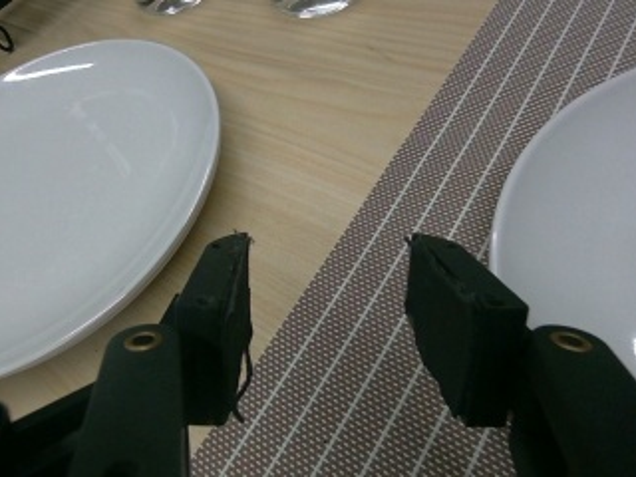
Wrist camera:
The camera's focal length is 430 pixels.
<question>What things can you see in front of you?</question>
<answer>I can see two white plates, a striped woven mat, a wooden surface, and parts of two shiny clear or metallic objects at the top edge.</answer>
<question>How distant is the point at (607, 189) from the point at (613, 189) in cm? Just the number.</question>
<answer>0.2</answer>
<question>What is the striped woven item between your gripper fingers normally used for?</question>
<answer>Protecting or decorating a table.</answer>
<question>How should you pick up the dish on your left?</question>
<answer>Grip it gently by the rim and keep it level.</answer>
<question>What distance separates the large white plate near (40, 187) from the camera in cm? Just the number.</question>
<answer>22.1</answer>
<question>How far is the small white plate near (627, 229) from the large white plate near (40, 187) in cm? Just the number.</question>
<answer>26.4</answer>
